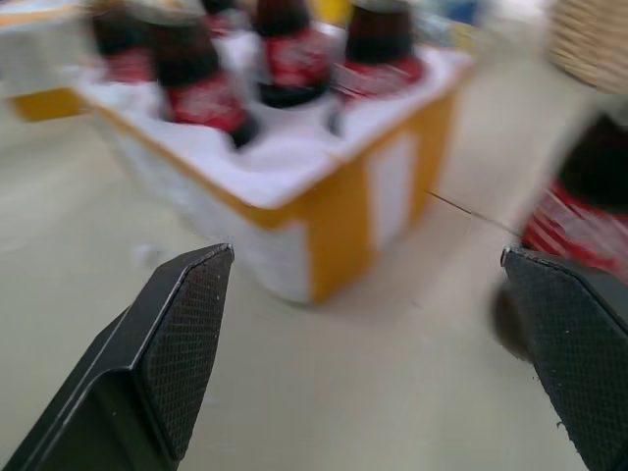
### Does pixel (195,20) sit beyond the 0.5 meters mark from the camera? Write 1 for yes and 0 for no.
0

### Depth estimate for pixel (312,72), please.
0.262 meters

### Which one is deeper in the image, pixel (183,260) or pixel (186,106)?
Pixel (186,106)

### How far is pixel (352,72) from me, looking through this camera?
0.207 meters

